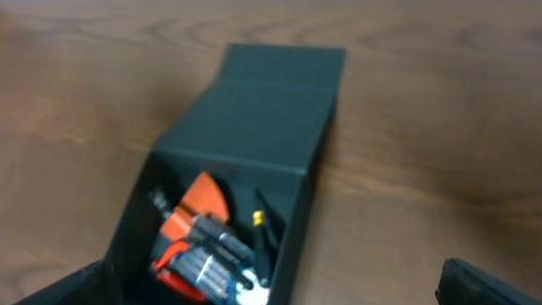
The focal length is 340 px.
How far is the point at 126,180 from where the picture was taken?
502mm

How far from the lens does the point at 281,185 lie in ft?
1.311

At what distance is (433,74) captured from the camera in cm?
45.8

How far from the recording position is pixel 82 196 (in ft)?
1.669

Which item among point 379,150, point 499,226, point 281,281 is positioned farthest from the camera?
point 379,150

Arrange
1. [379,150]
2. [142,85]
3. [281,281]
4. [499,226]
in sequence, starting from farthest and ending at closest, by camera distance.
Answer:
[142,85], [379,150], [499,226], [281,281]

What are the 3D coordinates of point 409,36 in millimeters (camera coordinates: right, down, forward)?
(205, -171, 494)

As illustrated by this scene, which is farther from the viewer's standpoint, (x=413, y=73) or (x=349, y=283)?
(x=413, y=73)

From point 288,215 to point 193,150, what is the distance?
14.0cm

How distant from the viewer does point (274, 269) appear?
337 mm

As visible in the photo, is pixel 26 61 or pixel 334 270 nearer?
pixel 334 270

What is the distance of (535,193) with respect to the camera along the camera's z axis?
0.364m

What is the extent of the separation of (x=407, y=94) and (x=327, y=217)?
203 millimetres

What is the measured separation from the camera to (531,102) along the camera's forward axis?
40.9 centimetres

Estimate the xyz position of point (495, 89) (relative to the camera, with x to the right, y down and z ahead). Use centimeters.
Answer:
(29.0, -8.2, 42.8)

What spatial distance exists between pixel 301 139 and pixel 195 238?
0.172m

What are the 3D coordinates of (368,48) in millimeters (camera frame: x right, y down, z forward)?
(145, -154, 501)

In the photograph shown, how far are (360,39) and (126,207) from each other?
0.404 metres

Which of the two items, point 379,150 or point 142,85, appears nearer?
point 379,150

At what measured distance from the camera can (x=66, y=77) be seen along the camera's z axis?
632 millimetres

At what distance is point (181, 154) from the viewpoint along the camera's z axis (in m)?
0.398

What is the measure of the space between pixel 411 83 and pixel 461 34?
108 mm

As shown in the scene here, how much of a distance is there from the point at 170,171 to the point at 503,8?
52.3 cm
